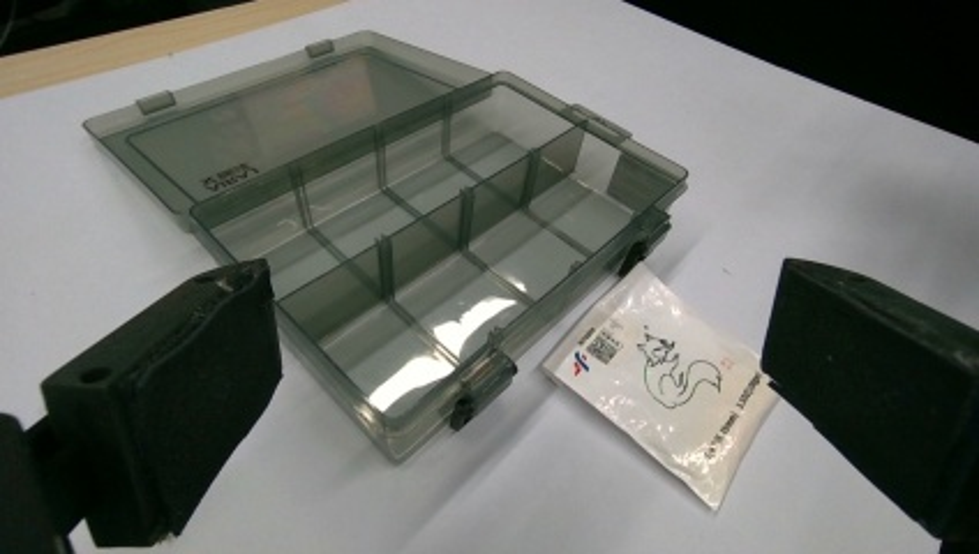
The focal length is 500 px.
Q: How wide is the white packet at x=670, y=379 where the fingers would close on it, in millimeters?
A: 83
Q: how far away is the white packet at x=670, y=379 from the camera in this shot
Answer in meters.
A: 0.214
